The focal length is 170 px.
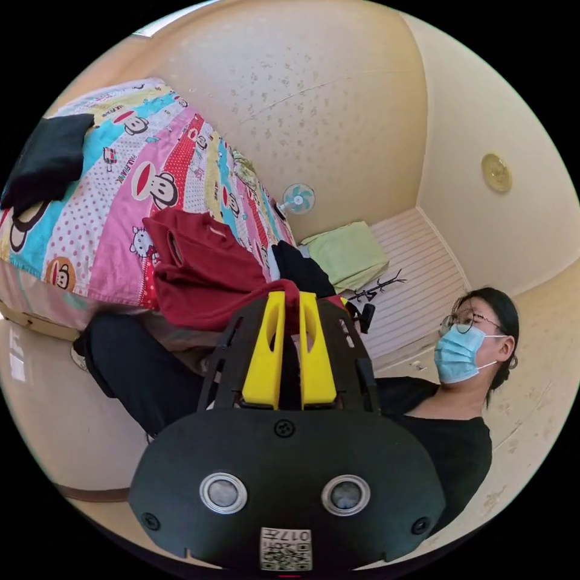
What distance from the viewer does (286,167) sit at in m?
1.733

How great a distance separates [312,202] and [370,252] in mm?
1445

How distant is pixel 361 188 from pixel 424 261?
1849 millimetres

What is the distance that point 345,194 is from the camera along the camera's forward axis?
233.9cm

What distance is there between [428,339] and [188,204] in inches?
142.01

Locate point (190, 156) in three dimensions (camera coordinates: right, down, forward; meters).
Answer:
(-0.536, -0.732, 0.615)

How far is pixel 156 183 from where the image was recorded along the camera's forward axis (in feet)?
1.307

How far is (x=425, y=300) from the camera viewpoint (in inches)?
102.92

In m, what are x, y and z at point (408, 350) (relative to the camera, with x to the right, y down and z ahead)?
(2.026, 0.943, 2.495)

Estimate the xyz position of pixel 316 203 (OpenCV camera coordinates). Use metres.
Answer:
(0.360, -1.415, 2.378)

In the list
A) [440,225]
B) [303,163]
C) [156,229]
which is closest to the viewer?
[156,229]

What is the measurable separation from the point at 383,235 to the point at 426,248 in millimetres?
954

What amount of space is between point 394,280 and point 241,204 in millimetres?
2823

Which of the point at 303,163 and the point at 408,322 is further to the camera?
the point at 408,322

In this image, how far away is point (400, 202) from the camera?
2.719 m

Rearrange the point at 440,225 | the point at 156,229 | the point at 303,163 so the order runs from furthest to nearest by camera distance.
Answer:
the point at 440,225 > the point at 303,163 > the point at 156,229

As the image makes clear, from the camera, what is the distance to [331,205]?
2.478 m

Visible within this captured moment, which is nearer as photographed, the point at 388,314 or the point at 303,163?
the point at 303,163

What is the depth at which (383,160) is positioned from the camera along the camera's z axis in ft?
5.926

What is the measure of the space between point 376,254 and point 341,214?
0.927 meters

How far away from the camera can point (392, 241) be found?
2.984 m

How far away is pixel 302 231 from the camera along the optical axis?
283.9cm

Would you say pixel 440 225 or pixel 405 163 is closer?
pixel 405 163
